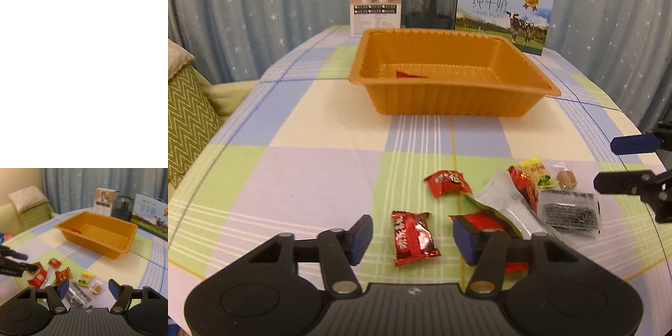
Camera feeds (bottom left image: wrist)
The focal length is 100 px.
Relative to the camera, the cushion @ (29, 198) sits at a depth of 918 millimetres.
The estimated depth of the point at (164, 213) from the camera is 363 millimetres.
From where the picture was taken, the yellow candy @ (85, 278) is about 238 millimetres away.
Of the point at (80, 225) and the point at (78, 205), the shallower in depth is the point at (80, 225).
